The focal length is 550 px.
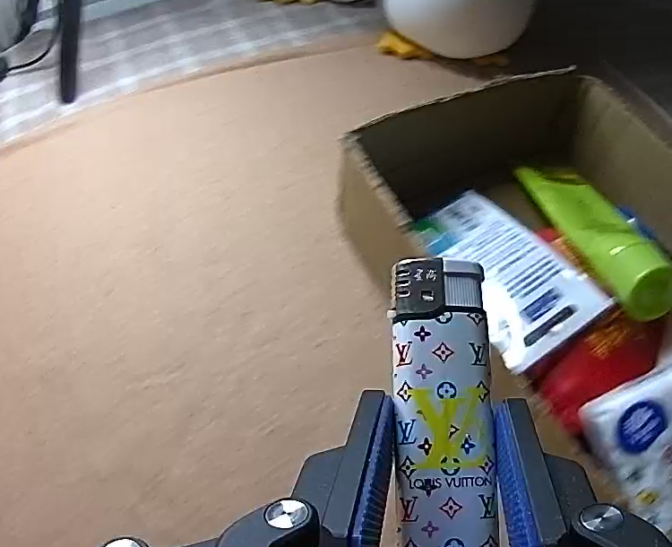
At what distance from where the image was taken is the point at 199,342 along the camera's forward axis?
0.261m

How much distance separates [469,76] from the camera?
392 millimetres

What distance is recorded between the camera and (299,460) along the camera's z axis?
23.1 cm

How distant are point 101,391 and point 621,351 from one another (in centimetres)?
23.6

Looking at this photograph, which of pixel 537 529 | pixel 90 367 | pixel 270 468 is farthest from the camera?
pixel 90 367

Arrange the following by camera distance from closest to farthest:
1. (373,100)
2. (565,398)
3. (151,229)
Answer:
(565,398) → (151,229) → (373,100)

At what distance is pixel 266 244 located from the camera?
29.5 cm

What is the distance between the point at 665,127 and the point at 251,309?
13.68 inches

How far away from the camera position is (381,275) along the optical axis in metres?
0.272

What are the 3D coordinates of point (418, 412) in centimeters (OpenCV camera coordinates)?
(1.7, 3.0, 11.6)

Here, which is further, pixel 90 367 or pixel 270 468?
pixel 90 367

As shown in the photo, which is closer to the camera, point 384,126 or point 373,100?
point 384,126

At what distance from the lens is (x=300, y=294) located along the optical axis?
0.913ft

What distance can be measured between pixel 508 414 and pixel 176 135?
0.971 ft

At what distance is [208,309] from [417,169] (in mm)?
133

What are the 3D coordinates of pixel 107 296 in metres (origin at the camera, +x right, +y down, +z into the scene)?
(-0.121, 0.012, 0.274)

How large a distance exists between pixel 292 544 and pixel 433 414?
0.049 metres

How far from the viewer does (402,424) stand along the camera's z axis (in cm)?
11.7

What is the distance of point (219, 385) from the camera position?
0.819ft

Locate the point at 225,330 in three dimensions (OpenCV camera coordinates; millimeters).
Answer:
(-55, 27, 265)

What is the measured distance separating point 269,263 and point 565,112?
8.10 inches

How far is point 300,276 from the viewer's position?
28.5cm

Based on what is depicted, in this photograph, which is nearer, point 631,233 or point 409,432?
point 409,432
